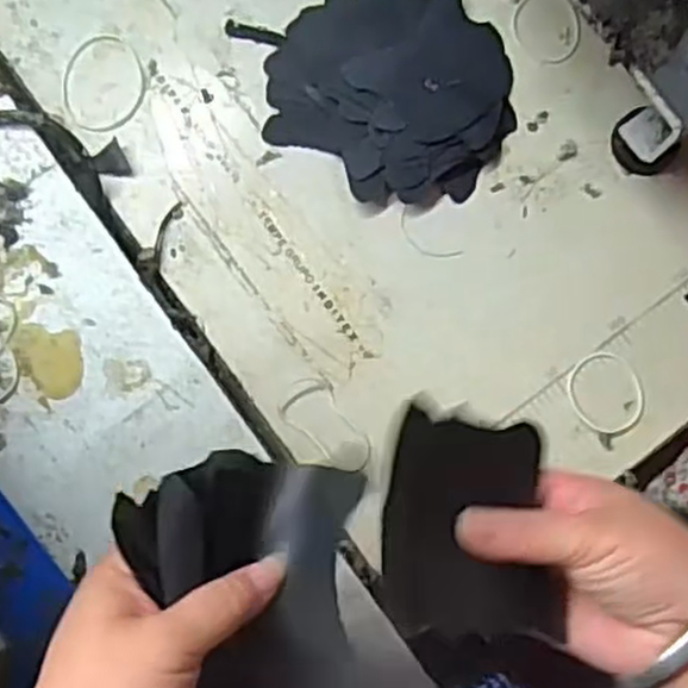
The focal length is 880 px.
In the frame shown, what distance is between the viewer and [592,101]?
54.4cm

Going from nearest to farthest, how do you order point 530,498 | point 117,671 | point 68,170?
point 117,671 < point 530,498 < point 68,170

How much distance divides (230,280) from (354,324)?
0.248ft

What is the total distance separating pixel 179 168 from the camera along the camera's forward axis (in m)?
0.52

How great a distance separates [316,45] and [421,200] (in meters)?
0.11

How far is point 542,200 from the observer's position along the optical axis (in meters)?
0.53

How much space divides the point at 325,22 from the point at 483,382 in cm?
23.4

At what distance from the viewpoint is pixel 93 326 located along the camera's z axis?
0.48 metres

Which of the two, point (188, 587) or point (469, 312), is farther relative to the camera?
point (469, 312)

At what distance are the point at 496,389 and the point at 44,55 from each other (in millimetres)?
329

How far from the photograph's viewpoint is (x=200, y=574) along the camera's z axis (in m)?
0.34

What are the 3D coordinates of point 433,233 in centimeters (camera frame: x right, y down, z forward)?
(5.3, -6.5, 51.9)

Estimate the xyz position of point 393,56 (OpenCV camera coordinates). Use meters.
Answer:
(0.029, -0.168, 0.515)

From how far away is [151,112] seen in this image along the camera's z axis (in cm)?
52.1

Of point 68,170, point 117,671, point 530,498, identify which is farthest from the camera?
point 68,170

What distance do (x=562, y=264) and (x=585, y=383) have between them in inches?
2.87

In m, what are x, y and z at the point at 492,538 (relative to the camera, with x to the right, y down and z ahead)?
(0.058, 0.076, 0.340)

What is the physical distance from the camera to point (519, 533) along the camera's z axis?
0.34 meters

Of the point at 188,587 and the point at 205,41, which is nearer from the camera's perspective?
the point at 188,587

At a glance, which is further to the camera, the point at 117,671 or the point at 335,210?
the point at 335,210

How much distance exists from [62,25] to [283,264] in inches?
7.64

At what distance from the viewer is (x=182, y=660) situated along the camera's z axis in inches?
12.29

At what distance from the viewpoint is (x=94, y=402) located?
47.7cm
